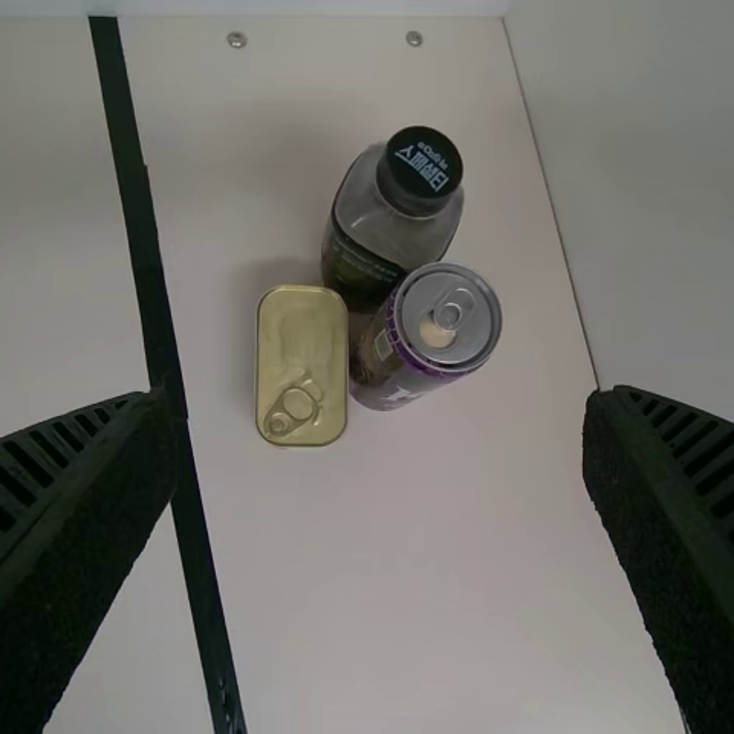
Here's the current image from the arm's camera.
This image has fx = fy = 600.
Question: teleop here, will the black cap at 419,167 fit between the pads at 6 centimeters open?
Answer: Yes.

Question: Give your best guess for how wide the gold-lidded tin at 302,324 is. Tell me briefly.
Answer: About 5.3 centimeters.

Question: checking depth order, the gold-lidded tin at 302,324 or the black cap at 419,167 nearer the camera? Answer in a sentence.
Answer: The black cap is closest.

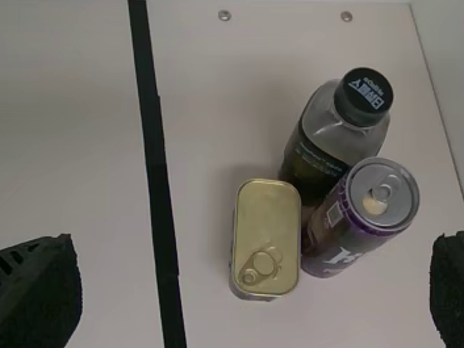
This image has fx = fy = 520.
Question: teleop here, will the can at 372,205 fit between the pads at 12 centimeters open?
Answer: Yes.

